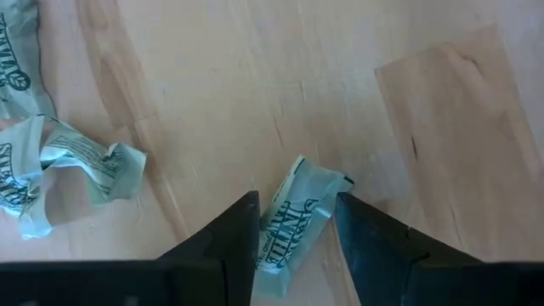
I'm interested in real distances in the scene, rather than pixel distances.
I want to know how far pixel (35, 53) is from pixel (484, 43). Tell me briefly.
Estimated: 18.1 centimeters.
Let me know whether pixel (331, 27) is farther from the camera than 8 centimeters.
Yes
I'd like the distance from the camera to pixel (310, 192). Tell me briefly.
That's 10.3 centimeters.
How far back from the lens is pixel (484, 43)? Tell me briefly.
I'd say 9.5 centimeters.
Could you estimate how far pixel (35, 53) is from the camera? Tell me briefly.
Looks like 12.0 centimeters.
how far away is pixel (158, 70) from the camera in this shot
Tell me briefly.
The depth is 11.5 centimeters.
If I'm looking through this camera, how far away is pixel (332, 43)? Tell me briefly.
Pixel (332, 43) sits about 10.3 centimeters away.
distance camera pixel (478, 218)
Tell me briefly.
Somewhere near 10.2 centimeters.
